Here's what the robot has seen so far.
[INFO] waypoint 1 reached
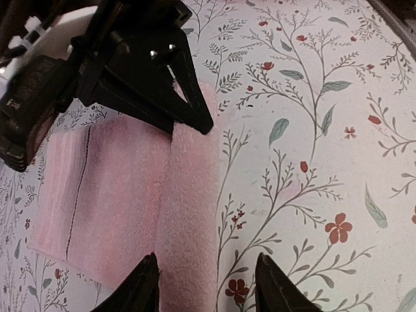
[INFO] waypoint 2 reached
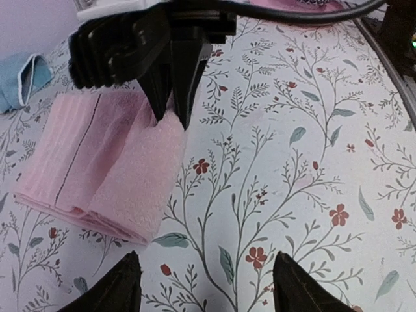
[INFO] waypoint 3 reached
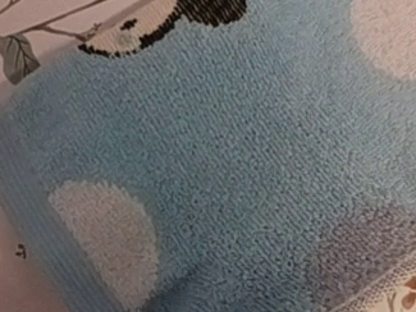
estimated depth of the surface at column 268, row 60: 0.148 meters
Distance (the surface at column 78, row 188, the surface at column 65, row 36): 0.062 meters
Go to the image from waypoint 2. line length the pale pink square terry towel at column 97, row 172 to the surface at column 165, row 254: 0.104 meters
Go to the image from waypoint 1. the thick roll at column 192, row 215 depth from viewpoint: 0.110 meters
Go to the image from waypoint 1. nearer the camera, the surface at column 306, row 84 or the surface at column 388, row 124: the surface at column 388, row 124
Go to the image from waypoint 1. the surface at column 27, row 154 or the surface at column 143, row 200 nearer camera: the surface at column 27, row 154
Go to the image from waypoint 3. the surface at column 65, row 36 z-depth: 0.161 meters
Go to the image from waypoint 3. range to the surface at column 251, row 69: 0.148 meters
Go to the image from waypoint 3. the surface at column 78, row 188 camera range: 0.143 meters
